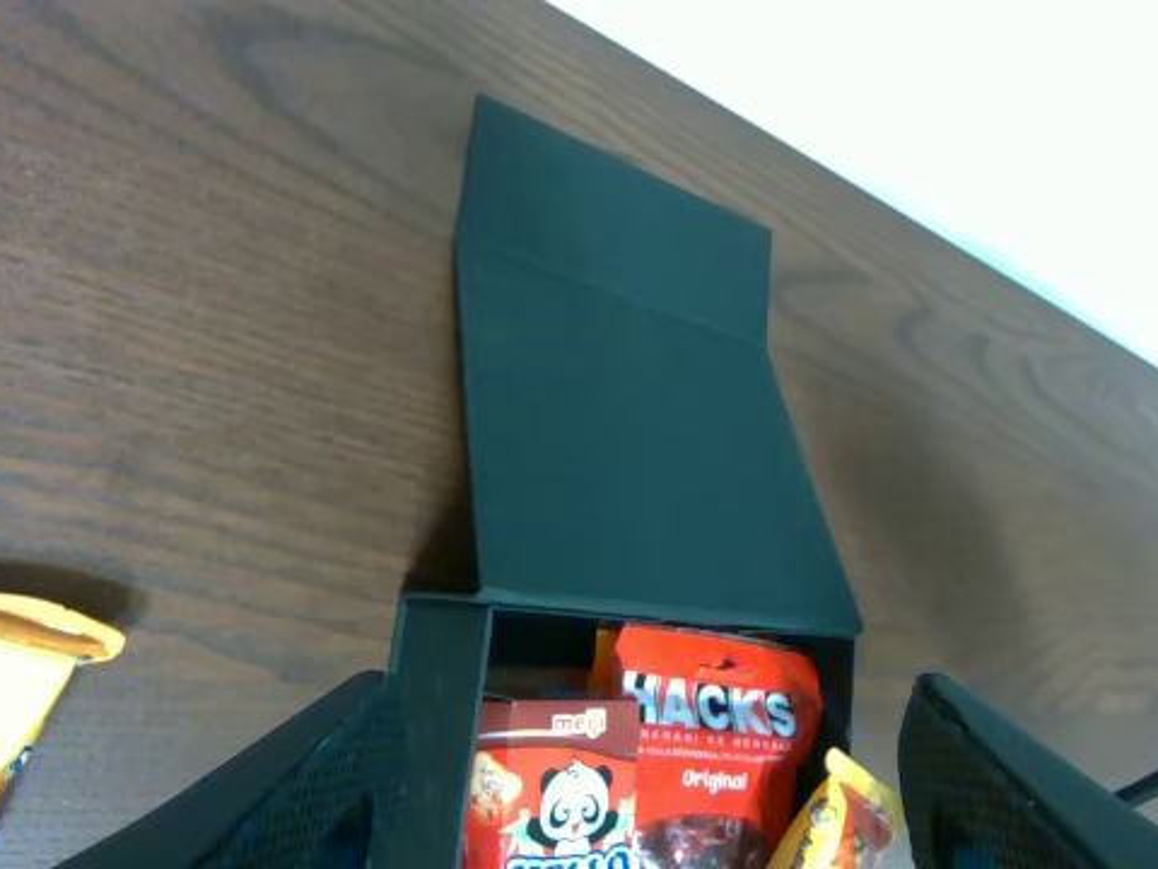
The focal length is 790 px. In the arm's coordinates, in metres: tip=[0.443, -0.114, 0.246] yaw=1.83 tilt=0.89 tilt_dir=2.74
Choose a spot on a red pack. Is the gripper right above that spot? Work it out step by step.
Red pack: pixel (553, 773)
Where the gripper would land: (235, 626)
Offset right in the picture: about 0.092 m
Offset up in the picture: about -0.048 m
Picture right, in the arm's axes = (cos(yaw), sin(yaw)) = (cos(1.83), sin(1.83)) = (-0.256, 0.967)
Picture up, in the arm's axes = (-sin(yaw), cos(yaw)) = (-0.967, -0.256)
Move = offset right * picture right + offset up * picture up = 0.092 * (-0.256, 0.967) + (-0.048) * (-0.967, -0.256) = (0.023, 0.101) m
Goal = tip + move = (0.443, -0.114) + (0.023, 0.101) = (0.466, -0.013) m
Distance to move = sqrt(0.023^2 + 0.101^2) = 0.104 m
Lined up (within 0.02 m)? 0.104 >= 0.02, so no
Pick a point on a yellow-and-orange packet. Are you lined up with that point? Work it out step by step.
Yellow-and-orange packet: pixel (847, 824)
Where the gripper would land: (235, 626)
Offset right in the picture: about 0.221 m
Offset up in the picture: about -0.079 m
Picture right, in the arm's axes = (cos(yaw), sin(yaw)) = (cos(1.83), sin(1.83)) = (-0.256, 0.967)
Picture up, in the arm's axes = (-sin(yaw), cos(yaw)) = (-0.967, -0.256)
Move = offset right * picture right + offset up * picture up = 0.221 * (-0.256, 0.967) + (-0.079) * (-0.967, -0.256) = (0.020, 0.234) m
Goal = tip + move = (0.443, -0.114) + (0.020, 0.234) = (0.463, 0.120) m
Distance to move = sqrt(0.020^2 + 0.234^2) = 0.235 m
Lined up (within 0.02 m)? 0.235 >= 0.02, so no
